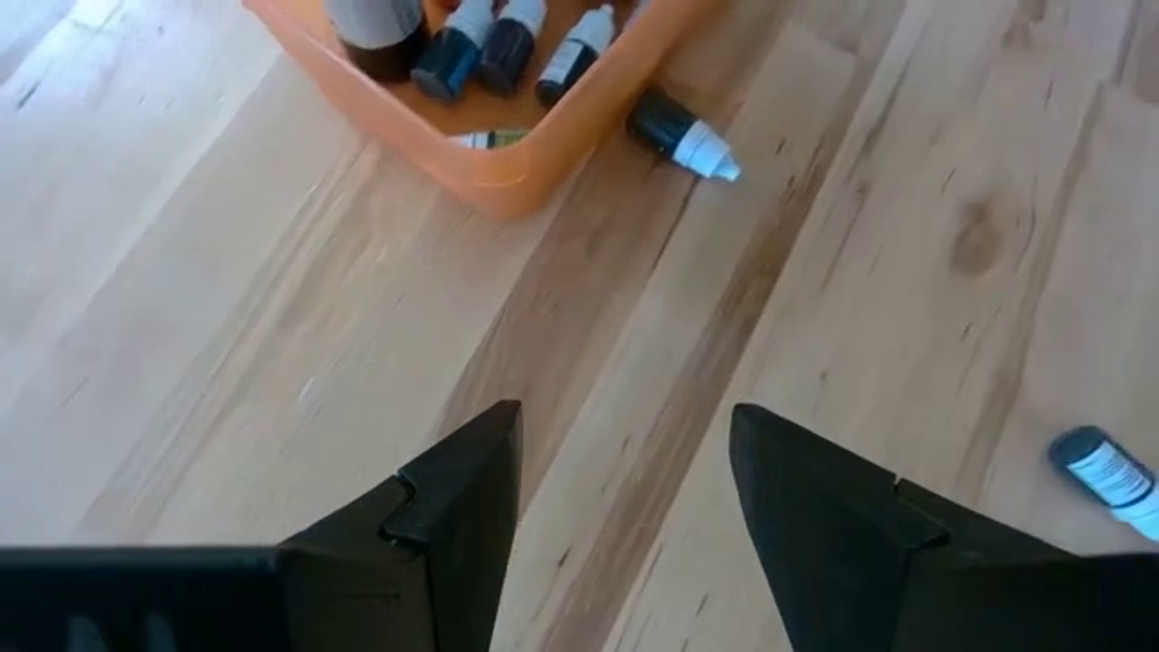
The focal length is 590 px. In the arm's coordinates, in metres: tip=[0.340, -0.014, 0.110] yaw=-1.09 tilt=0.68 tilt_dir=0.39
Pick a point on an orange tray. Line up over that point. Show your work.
Orange tray: at (504, 180)
Going straight down, the gripper lands at: (591, 479)
Gap right in the picture ~ -0.032 m
Gap up in the picture ~ 0.090 m
Picture right, in the arm's axes = (cos(yaw), sin(yaw)) = (cos(-1.09), sin(-1.09)) = (0.462, -0.887)
Picture up, in the arm's axes = (-sin(yaw), cos(yaw)) = (0.887, 0.462)
Move = gap right * picture right + gap up * picture up = -0.032 * (0.462, -0.887) + 0.090 * (0.887, 0.462) = (0.065, 0.070) m
New position = tip + move = (0.340, -0.014) + (0.065, 0.070) = (0.405, 0.056) m
Length of the move = sqrt(0.065**2 + 0.070**2) = 0.096 m
Lined up before moving (within 0.02 m)? 0.096 >= 0.02, so no
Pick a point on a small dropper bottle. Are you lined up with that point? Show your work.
Small dropper bottle: at (448, 62)
Going straight down, the gripper lands at: (591, 479)
Gap right in the picture ~ -0.057 m
Gap up in the picture ~ 0.153 m
Picture right, in the arm's axes = (cos(yaw), sin(yaw)) = (cos(-1.09), sin(-1.09)) = (0.462, -0.887)
Picture up, in the arm's axes = (-sin(yaw), cos(yaw)) = (0.887, 0.462)
Move = gap right * picture right + gap up * picture up = -0.057 * (0.462, -0.887) + 0.153 * (0.887, 0.462) = (0.109, 0.121) m
New position = tip + move = (0.340, -0.014) + (0.109, 0.121) = (0.449, 0.107) m
Length of the move = sqrt(0.109**2 + 0.121**2) = 0.163 m
Lined up (within 0.02 m)? 0.163 >= 0.02, so no
